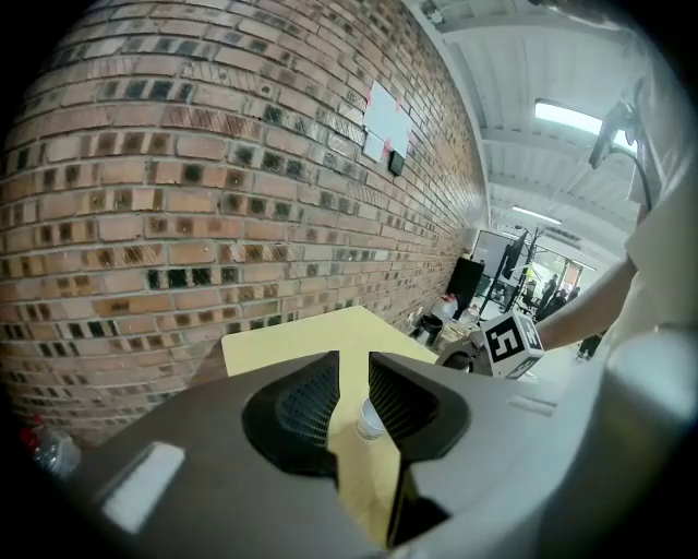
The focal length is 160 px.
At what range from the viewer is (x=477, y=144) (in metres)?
1.41

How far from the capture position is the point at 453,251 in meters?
1.87

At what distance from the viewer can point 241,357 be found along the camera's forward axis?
1.197ft

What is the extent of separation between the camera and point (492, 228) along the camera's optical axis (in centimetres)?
346.3

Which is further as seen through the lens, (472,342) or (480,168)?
(480,168)

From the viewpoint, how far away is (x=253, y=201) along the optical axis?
35.6 centimetres

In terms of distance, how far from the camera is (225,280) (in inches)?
14.68

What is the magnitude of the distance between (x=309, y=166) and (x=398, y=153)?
1.429 ft

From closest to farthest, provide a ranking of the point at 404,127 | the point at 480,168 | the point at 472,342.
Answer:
1. the point at 472,342
2. the point at 404,127
3. the point at 480,168

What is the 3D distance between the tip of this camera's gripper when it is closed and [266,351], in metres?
0.43

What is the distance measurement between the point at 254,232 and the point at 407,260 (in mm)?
894

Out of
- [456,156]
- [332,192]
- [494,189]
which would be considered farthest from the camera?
[494,189]

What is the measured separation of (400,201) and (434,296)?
161.3 cm

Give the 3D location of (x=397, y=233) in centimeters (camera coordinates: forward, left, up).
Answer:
(84.2, -24.5, 21.0)

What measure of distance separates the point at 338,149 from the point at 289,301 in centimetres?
52.8

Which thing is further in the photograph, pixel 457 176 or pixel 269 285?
pixel 457 176

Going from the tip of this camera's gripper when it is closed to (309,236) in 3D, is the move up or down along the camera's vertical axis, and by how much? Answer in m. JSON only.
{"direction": "up", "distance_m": 0.168}

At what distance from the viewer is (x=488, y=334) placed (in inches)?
7.68

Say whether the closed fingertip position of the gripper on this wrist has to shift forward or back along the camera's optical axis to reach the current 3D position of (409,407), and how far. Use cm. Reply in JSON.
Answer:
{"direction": "back", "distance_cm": 4.7}

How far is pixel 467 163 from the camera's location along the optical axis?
129.7 centimetres

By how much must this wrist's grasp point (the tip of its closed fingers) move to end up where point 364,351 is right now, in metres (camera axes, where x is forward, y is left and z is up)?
(0.404, -0.037, -0.207)

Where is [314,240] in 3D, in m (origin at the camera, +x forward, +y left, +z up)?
(0.525, 0.119, 0.104)

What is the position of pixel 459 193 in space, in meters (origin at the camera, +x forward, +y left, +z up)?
(1.373, -1.076, 0.783)

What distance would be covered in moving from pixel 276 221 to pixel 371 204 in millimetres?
383

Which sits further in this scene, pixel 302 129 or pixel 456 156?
pixel 456 156

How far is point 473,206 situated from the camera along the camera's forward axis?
6.654 feet

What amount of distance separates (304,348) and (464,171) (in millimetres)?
1937
